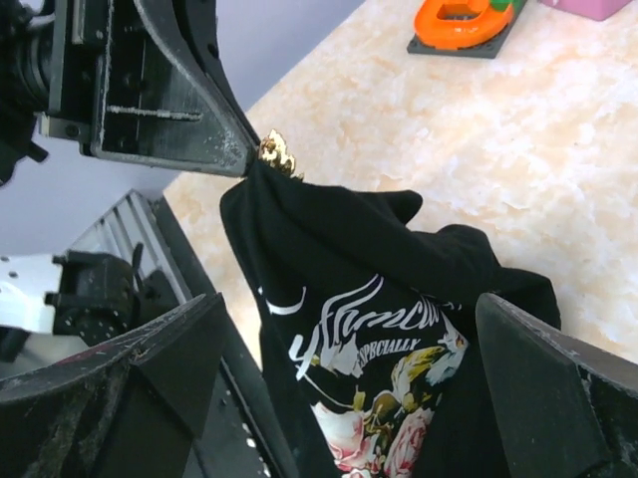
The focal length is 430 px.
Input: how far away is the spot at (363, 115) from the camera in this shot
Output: 23 inches
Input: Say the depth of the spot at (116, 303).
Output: 18 inches
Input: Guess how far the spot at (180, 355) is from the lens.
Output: 5 inches
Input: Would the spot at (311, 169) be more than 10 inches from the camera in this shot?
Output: yes
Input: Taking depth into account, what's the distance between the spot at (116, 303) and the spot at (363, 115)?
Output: 15 inches
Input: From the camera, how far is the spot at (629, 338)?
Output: 12 inches
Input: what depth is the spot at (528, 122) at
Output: 18 inches
